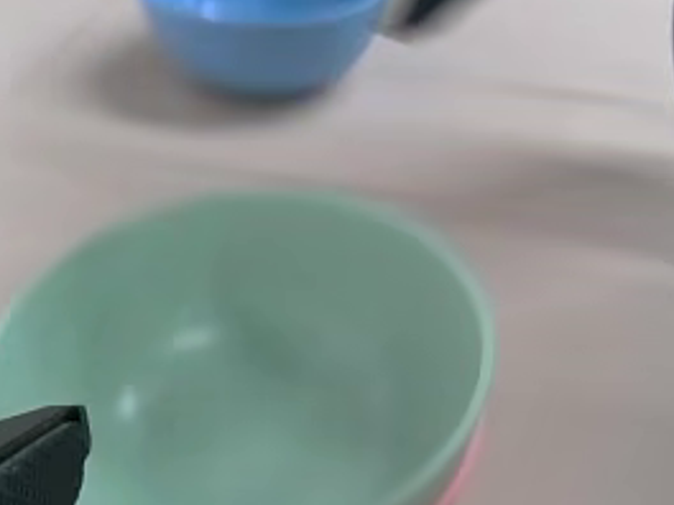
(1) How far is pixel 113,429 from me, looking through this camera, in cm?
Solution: 31.1 cm.
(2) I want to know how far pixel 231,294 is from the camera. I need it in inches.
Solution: 12.7 in.
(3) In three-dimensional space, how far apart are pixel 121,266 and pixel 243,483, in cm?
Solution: 7.6 cm.
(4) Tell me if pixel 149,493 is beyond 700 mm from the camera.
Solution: No.
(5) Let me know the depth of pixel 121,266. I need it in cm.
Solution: 30.7 cm.
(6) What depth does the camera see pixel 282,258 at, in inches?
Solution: 12.2 in.
